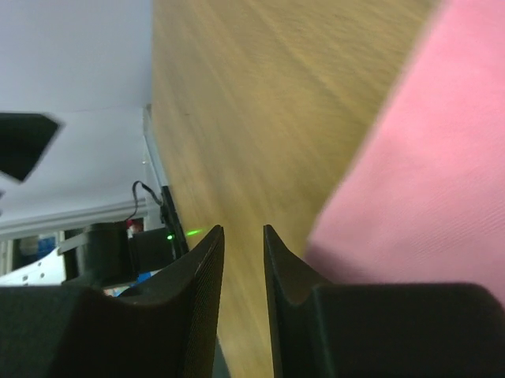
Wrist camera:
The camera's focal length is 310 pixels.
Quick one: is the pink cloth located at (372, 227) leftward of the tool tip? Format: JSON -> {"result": false}
